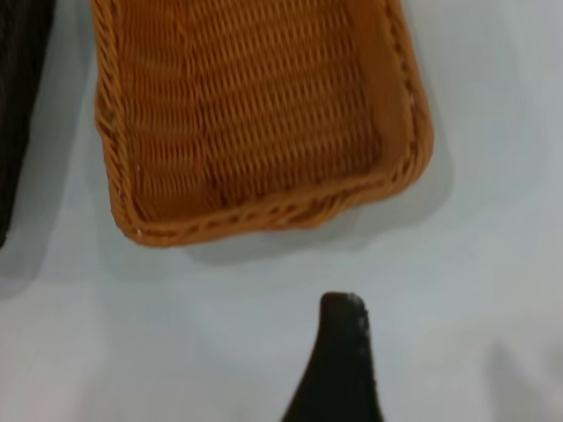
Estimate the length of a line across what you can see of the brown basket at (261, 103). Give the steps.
Actual span ~ 19.7 cm
Edges: (99, 61), (403, 19)
Span in pixels = sqrt((403 - 99)**2 + (61 - 19)**2) = 307 px
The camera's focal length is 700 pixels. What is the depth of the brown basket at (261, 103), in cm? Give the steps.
Depth = focal length * actual span / span in pixels = 700 * 19.7 / 307 = 44.9 cm
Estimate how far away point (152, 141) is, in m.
0.464
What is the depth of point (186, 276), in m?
0.483
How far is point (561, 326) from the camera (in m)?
0.407
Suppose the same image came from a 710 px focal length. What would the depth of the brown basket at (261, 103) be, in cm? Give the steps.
Depth = focal length * actual span / span in pixels = 710 * 19.7 / 307 = 45.6 cm
